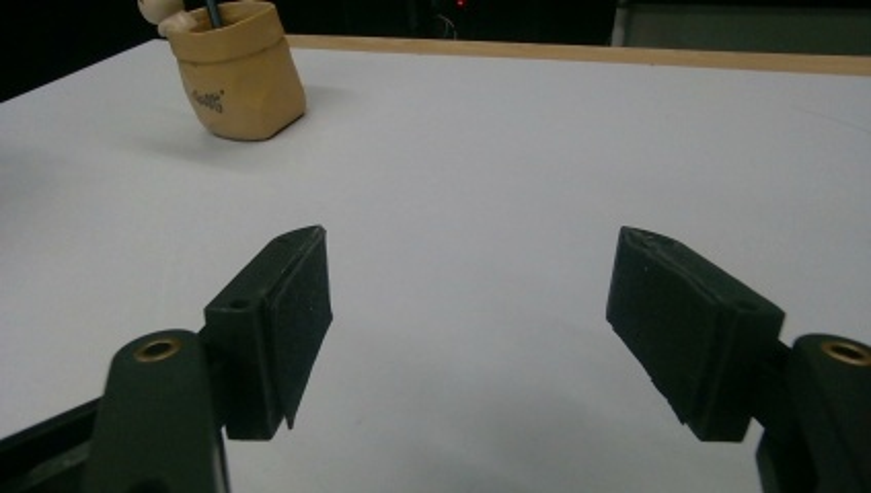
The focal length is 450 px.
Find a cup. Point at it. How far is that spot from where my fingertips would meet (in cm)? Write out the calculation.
Where the fingertips would meet: pixel (470, 272), depth: about 11.2 cm
Cup: pixel (241, 77), depth: about 29.0 cm
Forward = object depth - fingertip depth = 29.0 - 11.2 = 17.8 cm
Right of the fingertips: about -13.5 cm
Down from the fingertips: about -11.7 cm
Straight-line distance = sqrt(forward^2 + right^2 + down^2) = sqrt(17.8^2 + (-13.5)^2 + (-11.7)^2) = 25.2 cm
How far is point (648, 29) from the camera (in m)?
1.42
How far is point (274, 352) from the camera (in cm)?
7.3
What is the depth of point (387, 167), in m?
0.27
